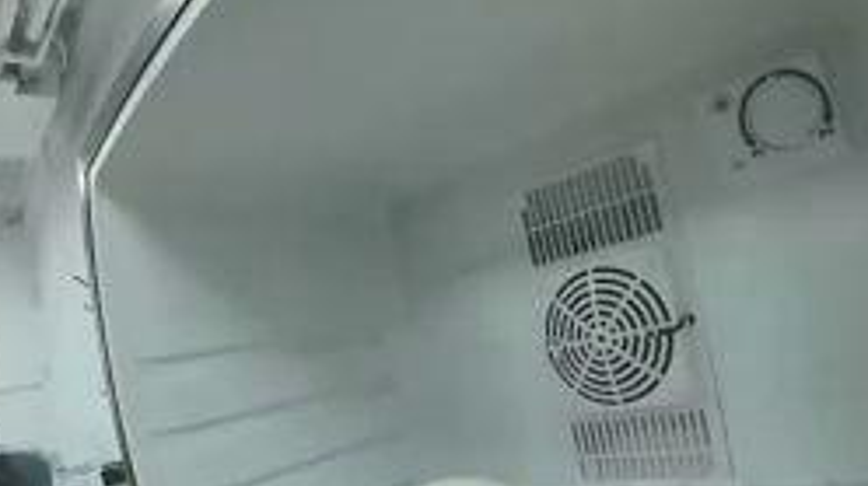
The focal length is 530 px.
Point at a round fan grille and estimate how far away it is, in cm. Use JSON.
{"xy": [614, 326], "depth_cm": 28.8}
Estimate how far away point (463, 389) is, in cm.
37.1
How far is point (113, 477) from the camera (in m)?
2.016
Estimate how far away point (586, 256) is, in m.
0.308
